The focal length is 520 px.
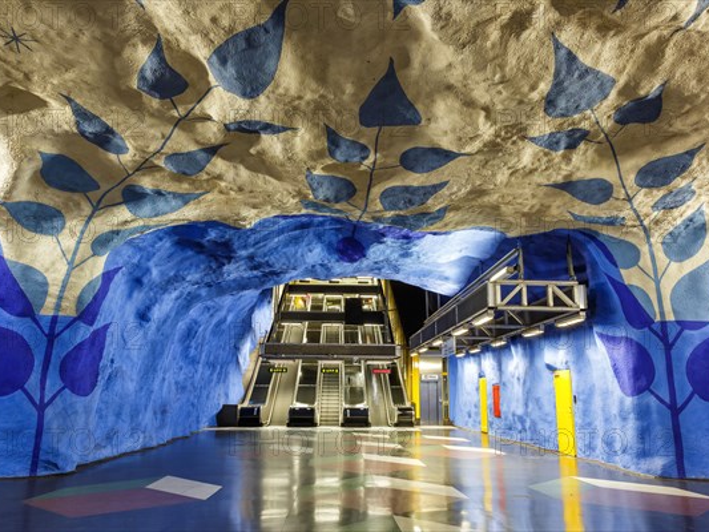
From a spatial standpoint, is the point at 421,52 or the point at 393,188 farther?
the point at 393,188

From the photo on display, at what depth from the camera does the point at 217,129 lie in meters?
6.14

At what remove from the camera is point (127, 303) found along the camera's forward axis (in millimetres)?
10331

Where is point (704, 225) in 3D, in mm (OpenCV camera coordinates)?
(5483, -636, 8091)

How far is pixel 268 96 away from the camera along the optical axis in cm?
560

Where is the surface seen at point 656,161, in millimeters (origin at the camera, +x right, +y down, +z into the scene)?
(3979, -1376, 6808)

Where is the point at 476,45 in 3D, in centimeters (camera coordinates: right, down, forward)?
(117, -211, 497)

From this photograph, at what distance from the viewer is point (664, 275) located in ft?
27.3

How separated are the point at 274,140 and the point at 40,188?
340 cm

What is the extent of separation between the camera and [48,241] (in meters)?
7.87

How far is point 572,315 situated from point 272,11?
7.85m

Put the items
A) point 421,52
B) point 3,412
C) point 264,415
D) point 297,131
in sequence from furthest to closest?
1. point 264,415
2. point 3,412
3. point 297,131
4. point 421,52

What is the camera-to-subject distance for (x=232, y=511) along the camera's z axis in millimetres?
5453

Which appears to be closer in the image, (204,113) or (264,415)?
(204,113)

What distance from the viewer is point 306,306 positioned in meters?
30.7

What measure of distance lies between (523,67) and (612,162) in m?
2.47

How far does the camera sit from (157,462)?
9902mm

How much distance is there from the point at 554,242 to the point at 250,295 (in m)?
11.0

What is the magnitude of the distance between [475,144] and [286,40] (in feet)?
9.01

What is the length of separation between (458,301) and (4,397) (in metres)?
8.86

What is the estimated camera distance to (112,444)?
1084cm

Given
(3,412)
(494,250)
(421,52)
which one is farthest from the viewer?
(494,250)

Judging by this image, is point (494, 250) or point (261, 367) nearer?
point (494, 250)
